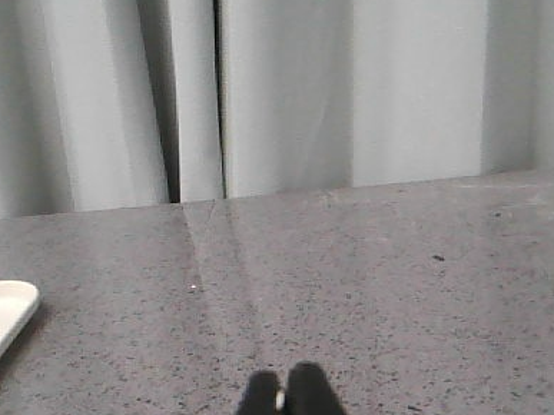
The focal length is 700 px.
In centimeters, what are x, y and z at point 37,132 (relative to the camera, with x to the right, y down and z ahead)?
(-22.7, -7.1, 67.4)

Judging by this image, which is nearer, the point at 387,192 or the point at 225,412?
the point at 225,412

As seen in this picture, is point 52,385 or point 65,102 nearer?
point 52,385

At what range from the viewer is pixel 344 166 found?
69.5 centimetres

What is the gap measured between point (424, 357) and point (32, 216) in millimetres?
433

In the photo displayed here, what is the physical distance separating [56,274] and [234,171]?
203 mm

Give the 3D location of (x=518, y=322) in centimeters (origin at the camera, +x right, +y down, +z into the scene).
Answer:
(12.7, 6.1, 37.0)

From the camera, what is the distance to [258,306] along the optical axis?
419 millimetres

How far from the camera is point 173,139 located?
0.655 metres

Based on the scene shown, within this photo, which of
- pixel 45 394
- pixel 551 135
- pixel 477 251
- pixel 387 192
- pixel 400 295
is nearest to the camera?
pixel 45 394

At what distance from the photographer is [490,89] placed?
62.8cm

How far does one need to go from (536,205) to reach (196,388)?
0.330 m

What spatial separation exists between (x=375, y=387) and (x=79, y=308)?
0.209 m

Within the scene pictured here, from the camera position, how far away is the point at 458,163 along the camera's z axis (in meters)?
0.653

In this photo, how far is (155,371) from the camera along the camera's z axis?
0.357 meters

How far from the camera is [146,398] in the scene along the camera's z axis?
1.095 ft

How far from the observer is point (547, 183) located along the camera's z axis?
60.2 cm

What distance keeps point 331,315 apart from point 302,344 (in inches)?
1.37

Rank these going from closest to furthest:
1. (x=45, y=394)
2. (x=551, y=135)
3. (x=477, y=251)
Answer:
1. (x=45, y=394)
2. (x=477, y=251)
3. (x=551, y=135)

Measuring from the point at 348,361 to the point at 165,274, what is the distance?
0.179 meters

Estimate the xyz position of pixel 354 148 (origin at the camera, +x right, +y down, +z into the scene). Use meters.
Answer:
(0.076, -0.058, 0.691)

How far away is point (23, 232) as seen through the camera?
0.610 m
